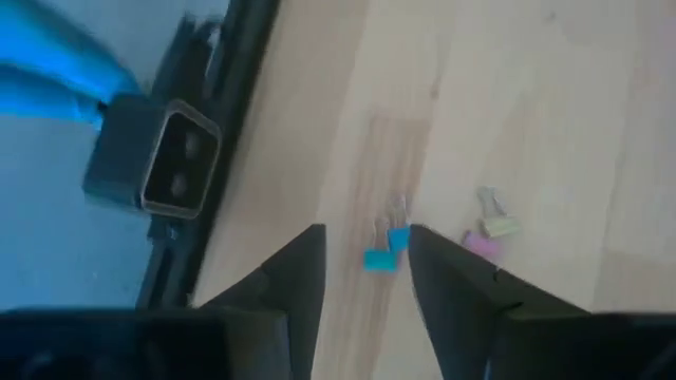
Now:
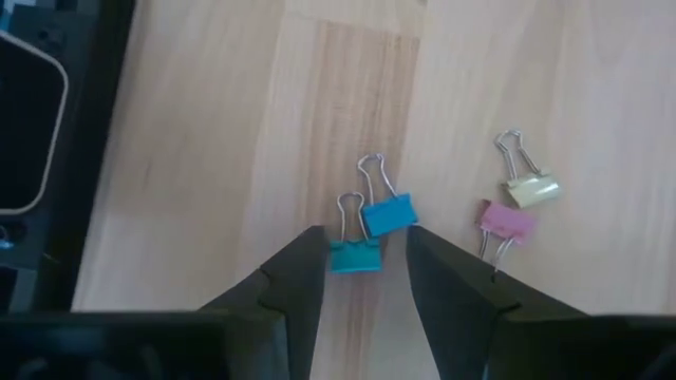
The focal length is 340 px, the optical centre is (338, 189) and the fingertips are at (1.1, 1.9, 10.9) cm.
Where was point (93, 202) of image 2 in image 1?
[216, 214]
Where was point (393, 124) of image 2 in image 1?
[410, 178]
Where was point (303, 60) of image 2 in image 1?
[356, 135]
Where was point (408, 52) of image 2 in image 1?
[422, 133]
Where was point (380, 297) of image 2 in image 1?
[392, 296]
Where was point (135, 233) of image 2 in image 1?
[244, 235]
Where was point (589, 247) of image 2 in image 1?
[538, 265]
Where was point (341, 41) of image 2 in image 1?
[381, 124]
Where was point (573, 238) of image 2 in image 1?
[527, 258]
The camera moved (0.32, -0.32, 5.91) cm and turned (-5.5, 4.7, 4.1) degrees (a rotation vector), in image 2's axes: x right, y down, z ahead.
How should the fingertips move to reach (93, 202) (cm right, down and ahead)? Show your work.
In image 1: (216, 214)
Lens distortion: small
Corrected for the turn = (216, 214) rotated by (5.5, -4.7, -4.1) degrees = (185, 192)
Shift in x = 185 − 93 = 92 px
Pixels from centre = 185 − 338 = -153 px
Depth = (focal length × move right − pixels from centre × move ahead) / shift = (340 × 0.32 − (-153) × 5.91) / 92 = (108.8 − (-904.23)) / 92 = 1013.03 / 92 = 11.0 cm
Right of the camera ≈ -8.1 cm
Down from the camera ≈ 0.4 cm
From the fingertips = (right, down, depth) − fingertips = (-8.1, 0.4, 11.0) − (1.1, 1.9, 10.9) = (-9.2, -1.5, 0.1) cm
Between the fingers? no
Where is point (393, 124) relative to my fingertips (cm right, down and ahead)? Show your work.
In image 1: (410, 178)
Lens distortion: small, but the parallax is too slight for a reliable depth
Depth ≈ 10.2 cm
Right of the camera = (x − centre x) × depth / focal length = (393 − 338) × 10.2 / 340 = 1.6 cm
Down from the camera = (y − centre y) × depth / focal length = (124 − 189) × 10.2 / 340 = -1.9 cm
From the fingertips = (right, down, depth) − fingertips = (1.6, -1.9, 10.2) − (1.1, 1.9, 10.9) = (0.5, -3.8, -0.7) cm
Between the fingers? no
